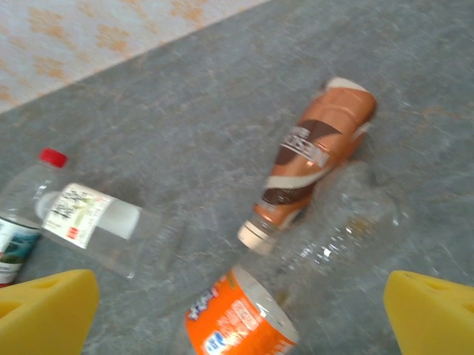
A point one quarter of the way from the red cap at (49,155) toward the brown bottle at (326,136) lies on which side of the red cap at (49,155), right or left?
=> Right
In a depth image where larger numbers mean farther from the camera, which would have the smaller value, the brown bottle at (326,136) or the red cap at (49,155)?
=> The brown bottle
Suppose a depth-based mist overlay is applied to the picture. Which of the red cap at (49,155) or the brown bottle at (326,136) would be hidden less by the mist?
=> The brown bottle
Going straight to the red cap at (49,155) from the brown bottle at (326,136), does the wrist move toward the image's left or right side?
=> Left
